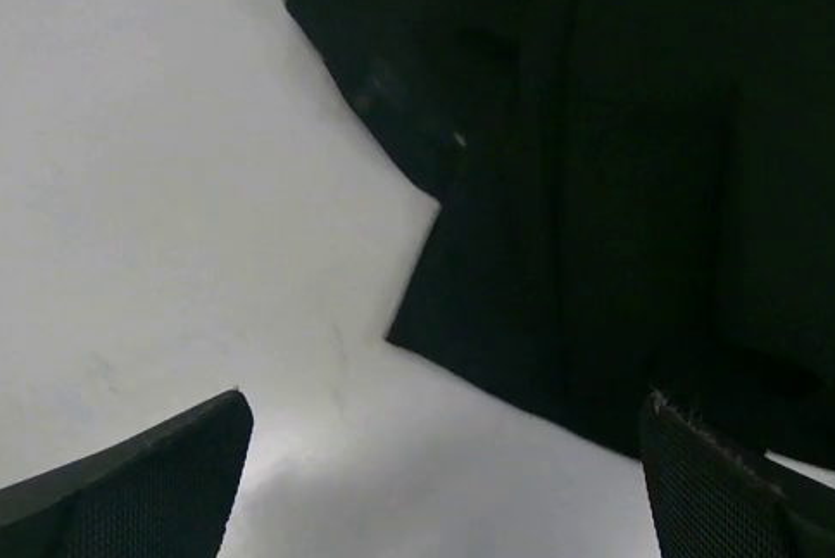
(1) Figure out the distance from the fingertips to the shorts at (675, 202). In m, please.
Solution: 0.270 meters
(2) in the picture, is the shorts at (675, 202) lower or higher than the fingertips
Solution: higher
